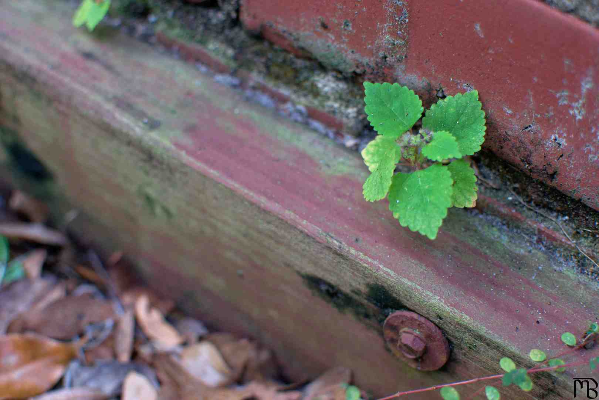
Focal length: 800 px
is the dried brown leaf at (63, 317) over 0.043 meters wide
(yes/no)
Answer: No
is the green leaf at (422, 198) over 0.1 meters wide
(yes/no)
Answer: No
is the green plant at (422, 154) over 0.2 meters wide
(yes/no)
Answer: No
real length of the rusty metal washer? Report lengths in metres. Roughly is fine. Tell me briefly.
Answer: 0.05 meters or so.
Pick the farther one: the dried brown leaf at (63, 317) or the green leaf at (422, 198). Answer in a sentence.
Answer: It would be the dried brown leaf.
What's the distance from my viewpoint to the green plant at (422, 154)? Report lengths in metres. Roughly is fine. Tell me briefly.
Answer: Roughly 0.48 meters from the viewpoint.
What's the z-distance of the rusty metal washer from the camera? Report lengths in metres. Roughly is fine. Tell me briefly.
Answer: Around 0.50 meters.
